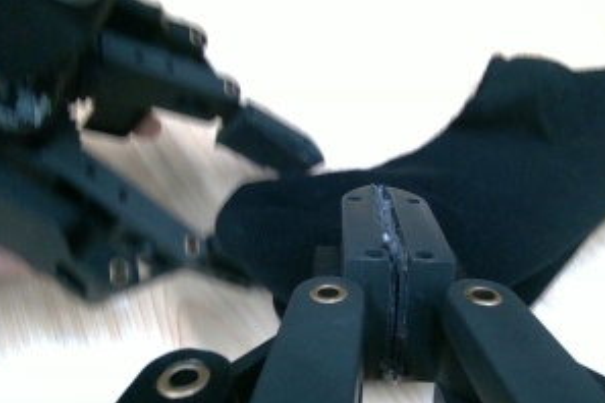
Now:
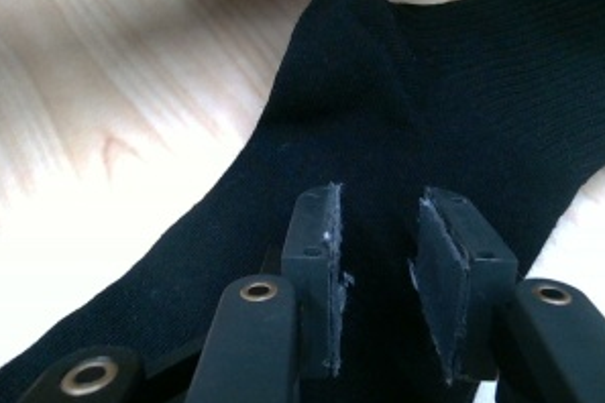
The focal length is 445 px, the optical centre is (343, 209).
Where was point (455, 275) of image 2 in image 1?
on the gripper
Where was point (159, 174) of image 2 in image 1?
hidden
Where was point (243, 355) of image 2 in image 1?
on the gripper
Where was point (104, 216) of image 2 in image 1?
hidden
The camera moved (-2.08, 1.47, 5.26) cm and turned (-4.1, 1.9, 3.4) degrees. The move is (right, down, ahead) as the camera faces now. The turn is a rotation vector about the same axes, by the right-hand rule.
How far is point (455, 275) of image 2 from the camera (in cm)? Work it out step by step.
In image 1: it moves with the camera, so can't triangulate
Depth ≈ 7.5 cm
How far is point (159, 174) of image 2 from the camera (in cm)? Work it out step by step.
In image 1: hidden, so can't triangulate
Depth ≈ 12.7 cm
